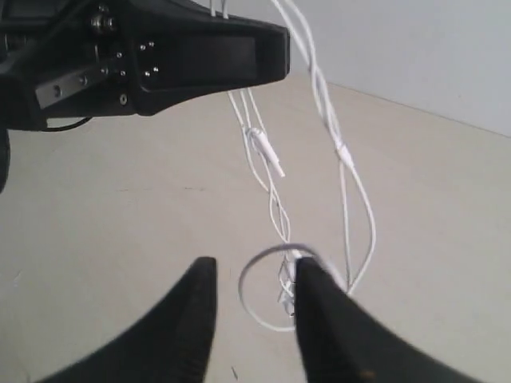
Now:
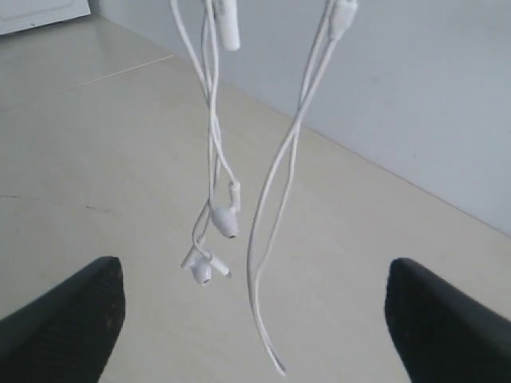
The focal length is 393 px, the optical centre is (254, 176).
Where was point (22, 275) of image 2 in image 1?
[153, 245]
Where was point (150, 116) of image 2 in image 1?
[218, 108]
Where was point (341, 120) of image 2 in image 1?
[389, 81]
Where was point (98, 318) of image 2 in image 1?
on the gripper
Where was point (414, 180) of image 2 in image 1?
[466, 123]
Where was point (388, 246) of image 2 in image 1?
[448, 183]
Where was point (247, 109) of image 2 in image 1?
[301, 87]
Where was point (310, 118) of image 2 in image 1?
[359, 85]
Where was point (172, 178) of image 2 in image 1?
[249, 156]
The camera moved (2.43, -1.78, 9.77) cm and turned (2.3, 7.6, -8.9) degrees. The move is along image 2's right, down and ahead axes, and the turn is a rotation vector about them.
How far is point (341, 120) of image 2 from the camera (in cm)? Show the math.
Same point in image 1: (389, 81)
Lens distortion: small
With the camera's turn undone = (389, 81) rotated by (-2.3, -7.6, 8.9) degrees = (343, 118)
Shift in x = 343 - 341 = 2 px, too small to triangulate
Depth ~ 60.7 cm
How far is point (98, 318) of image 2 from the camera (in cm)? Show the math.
Same point in image 1: it moves with the camera, so can't triangulate
Depth ~ 10.1 cm
